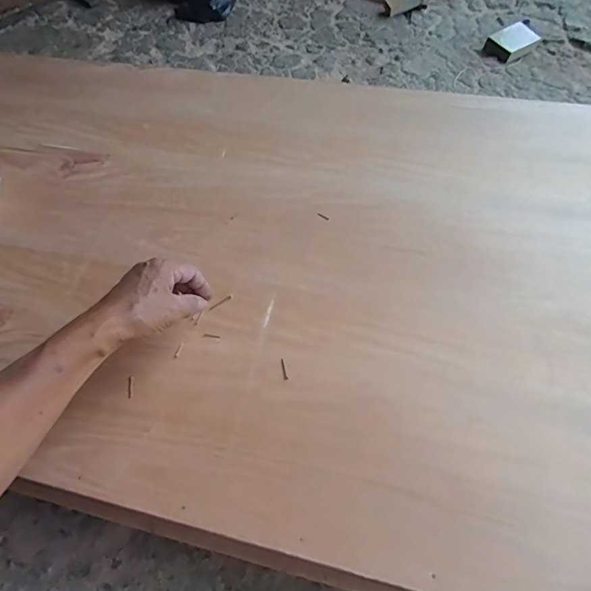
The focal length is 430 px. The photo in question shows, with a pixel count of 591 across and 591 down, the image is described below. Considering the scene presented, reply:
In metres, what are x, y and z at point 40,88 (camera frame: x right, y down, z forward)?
(-0.478, -0.387, 0.773)

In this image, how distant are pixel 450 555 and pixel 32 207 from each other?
0.71 metres

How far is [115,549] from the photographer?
1.624ft

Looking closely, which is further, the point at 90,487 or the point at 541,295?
the point at 541,295

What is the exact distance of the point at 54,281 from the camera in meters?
0.57

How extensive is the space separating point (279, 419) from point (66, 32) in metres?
1.19

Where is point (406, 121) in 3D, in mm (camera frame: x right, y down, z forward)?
(181, -286, 711)

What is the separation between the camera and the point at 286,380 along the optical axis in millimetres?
494

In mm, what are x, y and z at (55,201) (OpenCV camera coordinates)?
(-378, -147, 651)

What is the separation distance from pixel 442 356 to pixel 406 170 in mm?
306

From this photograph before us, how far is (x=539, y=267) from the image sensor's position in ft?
1.84

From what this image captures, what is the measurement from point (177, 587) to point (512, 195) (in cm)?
66.4

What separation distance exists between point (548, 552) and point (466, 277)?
0.30 meters

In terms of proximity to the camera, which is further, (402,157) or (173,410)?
(402,157)

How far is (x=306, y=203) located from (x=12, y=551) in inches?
22.95

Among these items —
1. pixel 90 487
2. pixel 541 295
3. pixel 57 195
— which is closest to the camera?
pixel 90 487

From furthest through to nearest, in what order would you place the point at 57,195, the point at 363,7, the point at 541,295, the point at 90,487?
the point at 363,7 → the point at 57,195 → the point at 541,295 → the point at 90,487

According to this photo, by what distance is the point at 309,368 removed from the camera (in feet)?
1.65

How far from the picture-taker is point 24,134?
730mm

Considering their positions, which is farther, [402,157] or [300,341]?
[402,157]

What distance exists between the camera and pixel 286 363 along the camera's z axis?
0.51 m

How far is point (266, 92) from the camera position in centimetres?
76.8

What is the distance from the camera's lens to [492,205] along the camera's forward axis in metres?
0.62
